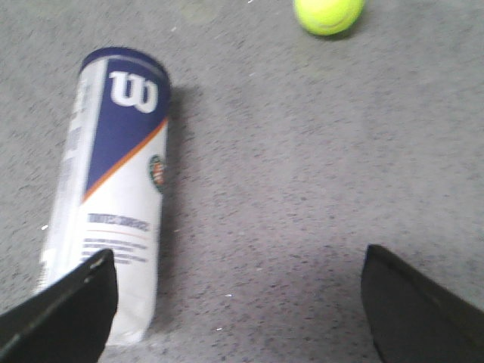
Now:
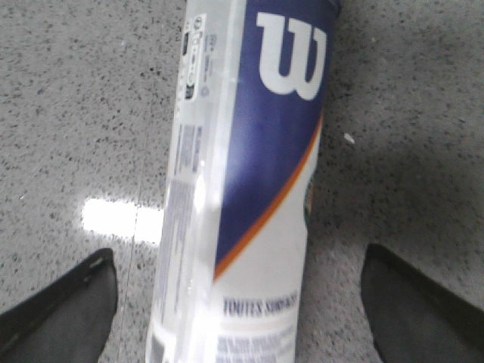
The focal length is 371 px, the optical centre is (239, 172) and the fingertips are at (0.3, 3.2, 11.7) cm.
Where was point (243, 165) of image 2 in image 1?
[103, 140]
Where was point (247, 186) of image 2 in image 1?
[105, 151]
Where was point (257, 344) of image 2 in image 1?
[113, 244]
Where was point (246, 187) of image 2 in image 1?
[104, 151]
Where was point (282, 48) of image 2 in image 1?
[125, 86]
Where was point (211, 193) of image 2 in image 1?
[82, 156]
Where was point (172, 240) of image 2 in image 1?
[58, 193]
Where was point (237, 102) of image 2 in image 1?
[100, 110]
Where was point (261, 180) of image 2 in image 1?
[114, 147]
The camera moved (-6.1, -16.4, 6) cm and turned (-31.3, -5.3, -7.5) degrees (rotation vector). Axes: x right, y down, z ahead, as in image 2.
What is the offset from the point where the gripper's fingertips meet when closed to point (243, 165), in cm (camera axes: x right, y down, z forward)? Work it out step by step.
In image 1: (103, 140)
Lens distortion: small
With the camera's turn undone = (103, 140) rotated by (31.3, 5.3, 7.5) degrees = (135, -115)
Disparity in y = -115 − 165 = -280 px
Pixels from centre = -115 − 172 = -287 px
Depth = (focal length × move down − pixels from centre × move ahead) ÷ disparity = (371 × (-16.4) − (-287) × 6) ÷ (-280) = (-6084.4 − (-1722)) ÷ (-280) = -4362.4 ÷ (-280) = 15.6 cm
Right of the camera = (x − centre x) × depth ÷ focal length = (243 − 239) × 15.6 ÷ 371 = 0.2 cm
Down from the camera = (y − centre y) × depth ÷ focal length = (165 − 172) × 15.6 ÷ 371 = -0.3 cm
From the fingertips = (right, down, depth) − fingertips = (0.2, -0.3, 15.6) − (0.3, 3.2, 11.7) = (-0.1, -3.5, 3.9) cm
Would the fingertips close on that exact spot? no
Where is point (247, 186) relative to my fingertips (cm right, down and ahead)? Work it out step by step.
In image 1: (105, 151)
Lens distortion: small
With the camera's turn undone = (105, 151) rotated by (31.3, 5.3, 7.5) degrees = (138, -99)
Disparity in y = -99 − 186 = -285 px
Pixels from centre = -99 − 172 = -271 px
Depth = (focal length × move down − pixels from centre × move ahead) ÷ disparity = (371 × (-16.4) − (-271) × 6) ÷ (-285) = (-6084.4 − (-1626)) ÷ (-285) = -4458.4 ÷ (-285) = 15.6 cm
Right of the camera = (x − centre x) × depth ÷ focal length = (247 − 239) × 15.6 ÷ 371 = 0.3 cm
Down from the camera = (y − centre y) × depth ÷ focal length = (186 − 172) × 15.6 ÷ 371 = 0.6 cm
From the fingertips = (right, down, depth) − fingertips = (0.3, 0.6, 15.6) − (0.3, 3.2, 11.7) = (0.0, -2.6, 3.9) cm
Would the fingertips close on that exact spot? no
